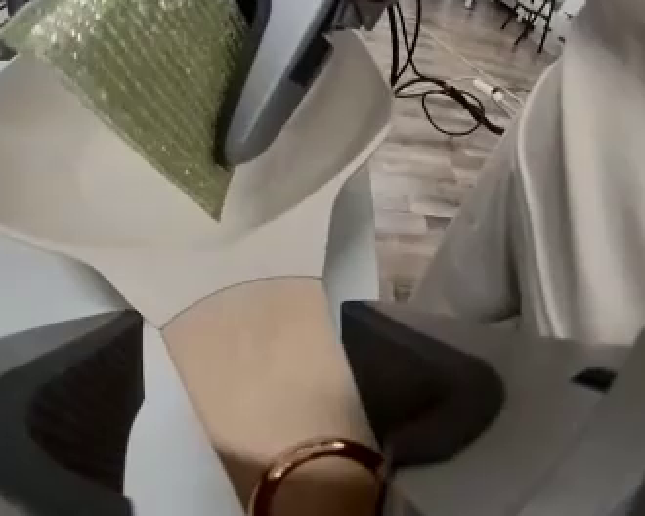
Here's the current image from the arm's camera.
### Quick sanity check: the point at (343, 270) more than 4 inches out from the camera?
yes

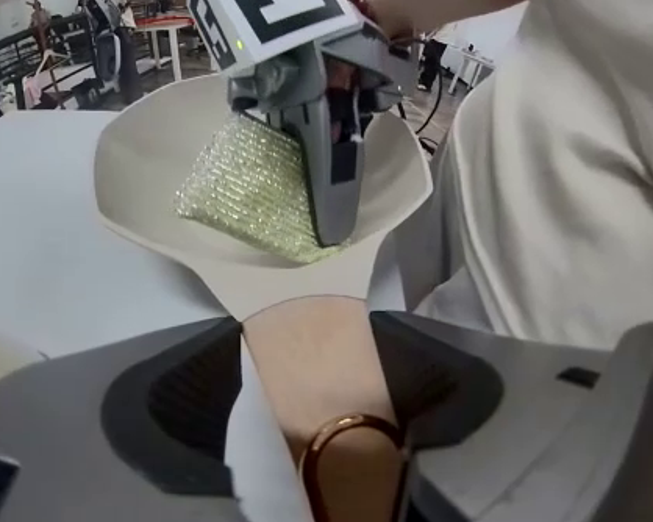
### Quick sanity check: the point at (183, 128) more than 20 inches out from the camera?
no

